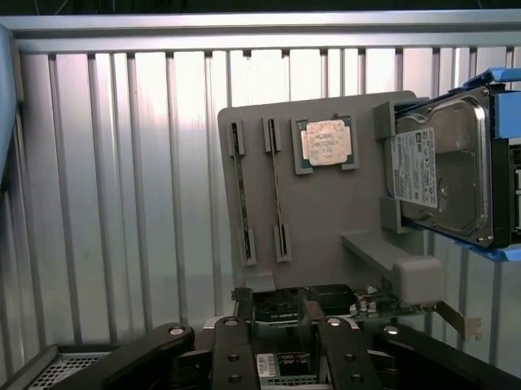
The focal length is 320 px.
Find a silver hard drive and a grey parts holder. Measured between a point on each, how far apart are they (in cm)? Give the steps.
Silver hard drive: pixel (436, 154), depth ≈ 23.7 cm
Grey parts holder: pixel (317, 223), depth ≈ 34.0 cm
Offset in the image plane ≈ 9.2 cm
Depth offset = 34.0 − 23.7 = 10.3 cm
Total distance = √(offset in the image plane² + depth offset²) = √(9.2² + 10.3²) = 13.8 cm
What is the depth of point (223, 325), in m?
0.105
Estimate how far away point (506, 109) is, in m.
0.183
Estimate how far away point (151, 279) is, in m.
0.350
